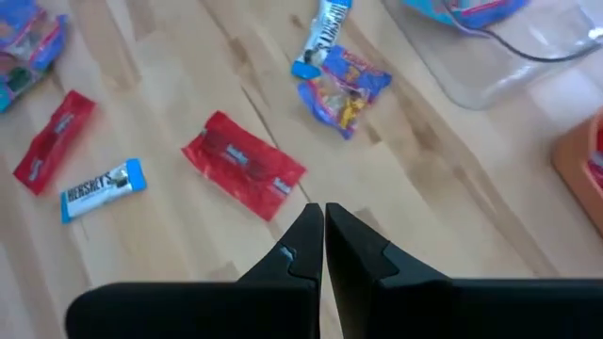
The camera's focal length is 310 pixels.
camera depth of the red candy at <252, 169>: 28.8 cm.
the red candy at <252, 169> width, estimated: 5.7 cm.
